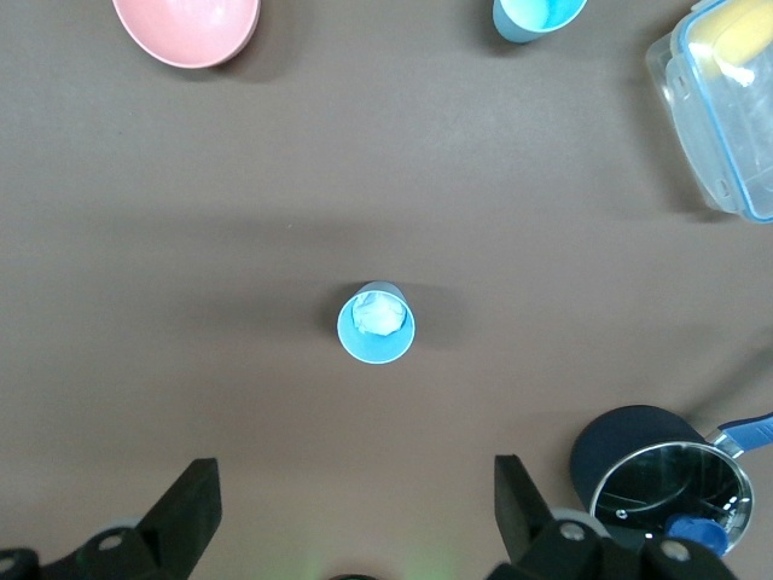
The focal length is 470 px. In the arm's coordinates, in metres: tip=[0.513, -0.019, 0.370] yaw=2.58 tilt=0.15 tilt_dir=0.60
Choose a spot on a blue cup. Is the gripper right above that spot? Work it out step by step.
Blue cup: pixel (368, 347)
Where the gripper would land: (396, 260)
Error right in the image ≈ -0.028 m
Error up in the image ≈ -0.085 m
Image right, in the arm's axes = (cos(yaw), sin(yaw)) = (cos(2.58), sin(2.58)) = (-0.846, 0.533)
Image up, in the arm's axes = (-sin(yaw), cos(yaw)) = (-0.533, -0.846)
Move = error right * image right + error up * image up = -0.028 * (-0.846, 0.533) + (-0.085) * (-0.533, -0.846) = (0.069, 0.057) m
Goal = tip + move = (0.513, -0.019) + (0.069, 0.057) = (0.582, 0.038) m
Length of the move = sqrt(0.069^2 + 0.057^2) = 0.089 m
Lined up (within 0.02 m)? 0.089 >= 0.02, so no
